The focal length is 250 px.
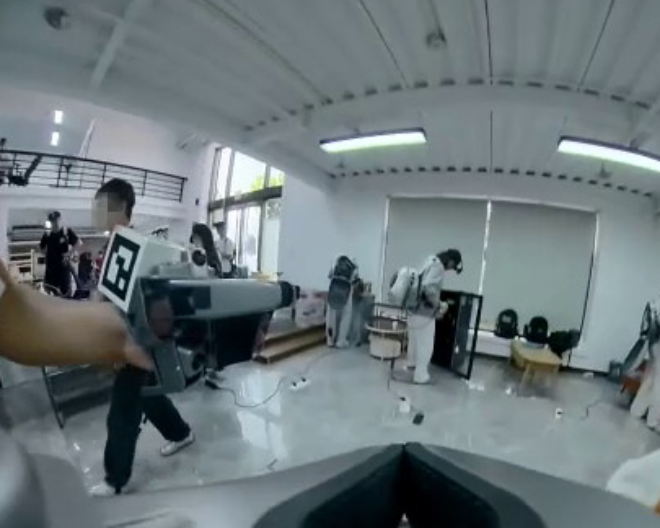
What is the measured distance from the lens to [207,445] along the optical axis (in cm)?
150.8

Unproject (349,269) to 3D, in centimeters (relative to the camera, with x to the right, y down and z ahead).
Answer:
(29.3, 8.3, 385.5)

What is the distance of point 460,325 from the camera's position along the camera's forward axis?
2856mm

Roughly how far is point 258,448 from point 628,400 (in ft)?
14.22

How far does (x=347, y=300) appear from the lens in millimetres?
3902

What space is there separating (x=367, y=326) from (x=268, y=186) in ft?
16.27

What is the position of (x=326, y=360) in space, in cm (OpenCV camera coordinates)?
(-8.8, 133.5, 331.9)

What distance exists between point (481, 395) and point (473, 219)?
9.680ft

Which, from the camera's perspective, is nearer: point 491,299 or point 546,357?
point 546,357

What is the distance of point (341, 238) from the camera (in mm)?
5133

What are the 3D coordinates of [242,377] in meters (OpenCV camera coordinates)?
(-1.083, 1.254, 2.734)

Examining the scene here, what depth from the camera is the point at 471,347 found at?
2.59 metres

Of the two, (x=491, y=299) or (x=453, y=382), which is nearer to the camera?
(x=453, y=382)

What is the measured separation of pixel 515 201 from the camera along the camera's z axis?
3357 millimetres

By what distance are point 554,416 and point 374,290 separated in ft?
11.71

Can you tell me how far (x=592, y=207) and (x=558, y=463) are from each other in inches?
152.62

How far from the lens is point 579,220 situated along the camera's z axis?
9.037 feet

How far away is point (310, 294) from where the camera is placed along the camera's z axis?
480.6 centimetres

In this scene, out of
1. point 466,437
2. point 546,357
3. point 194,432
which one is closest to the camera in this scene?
point 466,437

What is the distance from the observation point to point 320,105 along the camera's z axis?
274.5 cm

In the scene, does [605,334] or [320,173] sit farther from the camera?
[320,173]

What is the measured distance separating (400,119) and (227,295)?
3.22 metres

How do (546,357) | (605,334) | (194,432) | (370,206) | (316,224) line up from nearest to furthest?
(194,432)
(546,357)
(605,334)
(370,206)
(316,224)
